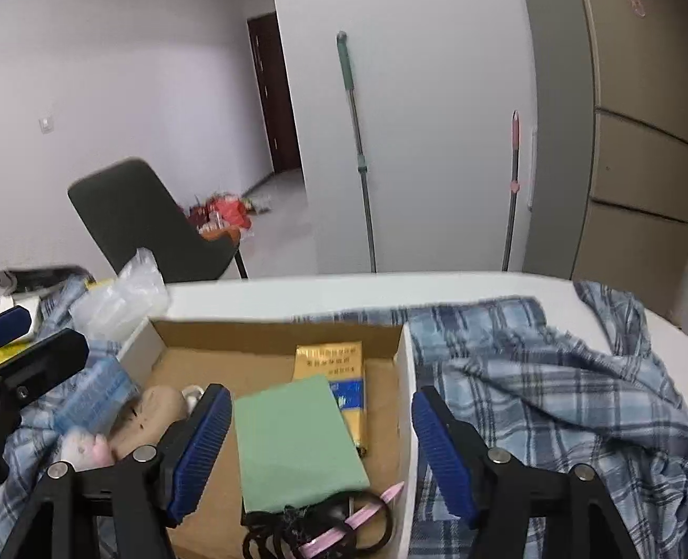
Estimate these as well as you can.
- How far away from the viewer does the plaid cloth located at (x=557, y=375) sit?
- about 19.7 cm
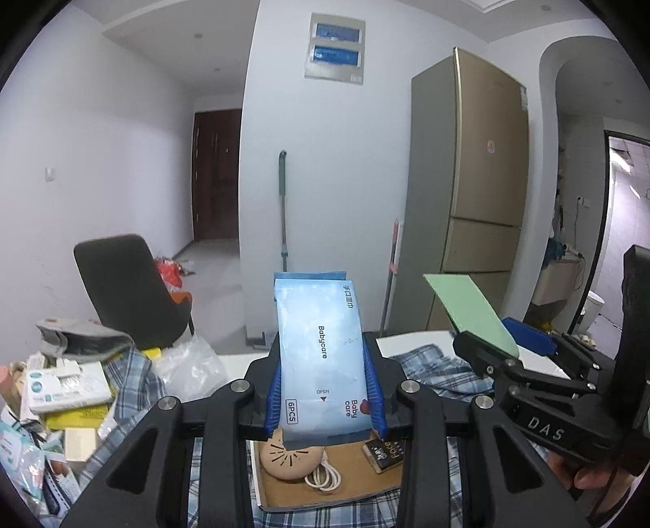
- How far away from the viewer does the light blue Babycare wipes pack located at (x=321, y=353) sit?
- about 10.3 cm
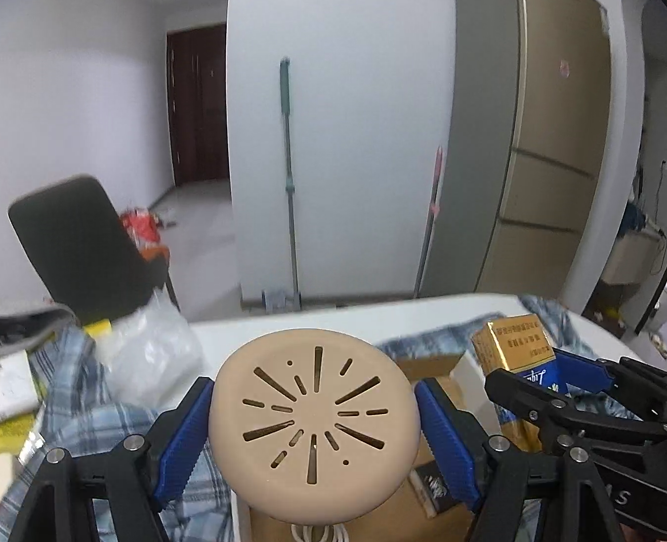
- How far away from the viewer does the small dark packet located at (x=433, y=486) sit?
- about 18.9 cm
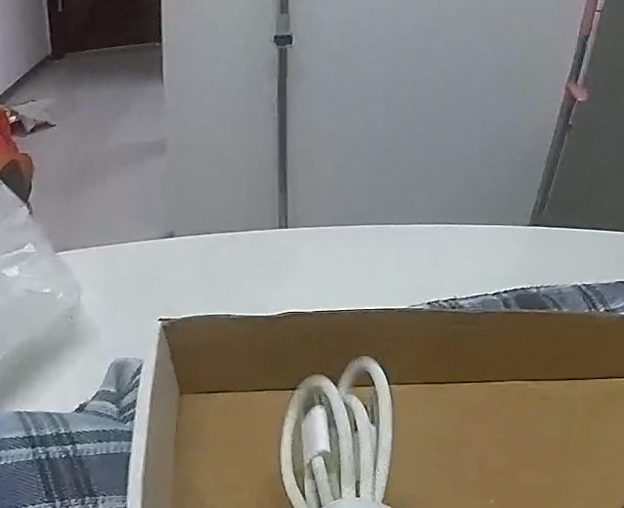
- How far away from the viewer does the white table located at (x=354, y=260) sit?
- about 32.4 cm
